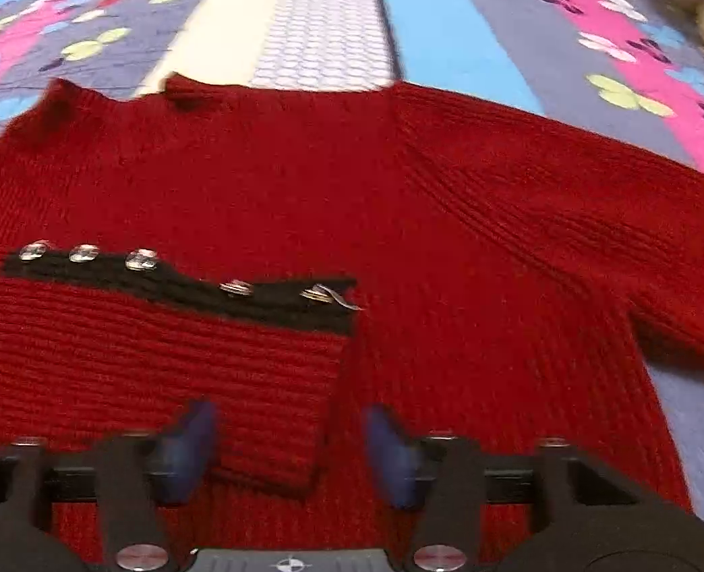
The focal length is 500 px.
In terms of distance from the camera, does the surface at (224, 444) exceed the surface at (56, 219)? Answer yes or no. No
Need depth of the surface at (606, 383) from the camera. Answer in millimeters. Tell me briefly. Close to 169 millimetres.
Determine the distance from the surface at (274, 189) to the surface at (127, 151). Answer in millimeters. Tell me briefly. 105 millimetres
